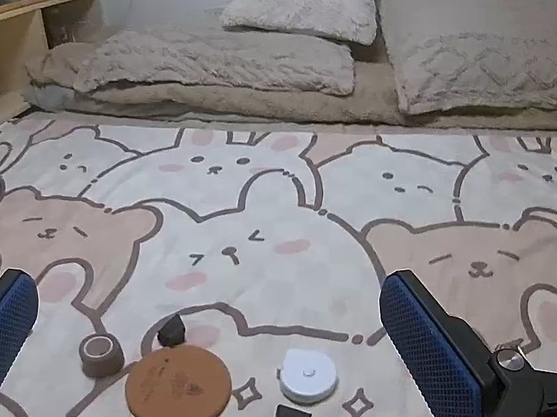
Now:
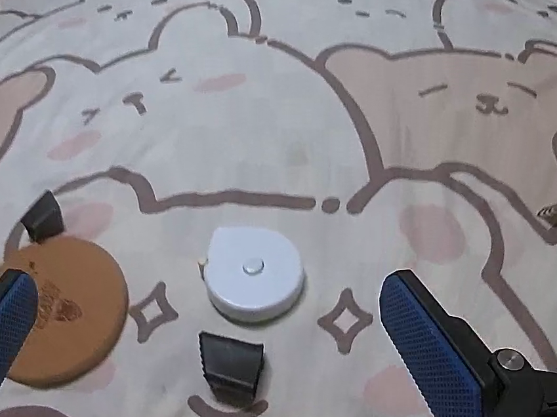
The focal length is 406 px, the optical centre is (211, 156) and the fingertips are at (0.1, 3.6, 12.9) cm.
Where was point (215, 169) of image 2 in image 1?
[287, 311]
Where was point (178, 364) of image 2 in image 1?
out of view
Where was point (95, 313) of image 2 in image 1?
[211, 392]
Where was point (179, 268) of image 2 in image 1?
[264, 370]
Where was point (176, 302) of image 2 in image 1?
[261, 389]
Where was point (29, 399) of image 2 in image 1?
out of view
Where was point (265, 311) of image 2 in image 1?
[313, 396]
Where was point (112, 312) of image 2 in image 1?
[222, 392]
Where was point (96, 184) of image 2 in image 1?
[207, 312]
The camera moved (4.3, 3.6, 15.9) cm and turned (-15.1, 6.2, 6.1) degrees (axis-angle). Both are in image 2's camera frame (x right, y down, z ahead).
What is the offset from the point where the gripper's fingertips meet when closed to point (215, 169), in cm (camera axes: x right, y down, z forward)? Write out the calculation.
Same point in image 1: (287, 311)
Lens distortion: too large to triangulate
Estimated depth ≈ 27.9 cm
Right of the camera = (x - centre x) × depth / focal length = (215 - 211) × 27.9 / 406 = 0.3 cm
Down from the camera = (y - centre y) × depth / focal length = (169 - 156) × 27.9 / 406 = 0.9 cm
From the fingertips = (right, down, depth) - fingertips = (0.3, 0.9, 27.9) - (0.1, 3.6, 12.9) = (0.2, -2.7, 15.0) cm
Between the fingers? no
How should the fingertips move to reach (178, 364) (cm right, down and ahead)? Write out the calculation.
Same point in image 1: out of view, so can't triangulate
Estimated depth ≈ 17.8 cm
Right of the camera ≈ -1.6 cm
Down from the camera ≈ 10.1 cm
From the fingertips = (right, down, depth) - fingertips = (-1.6, 10.1, 17.8) - (0.1, 3.6, 12.9) = (-1.7, 6.5, 4.9) cm
Between the fingers? no
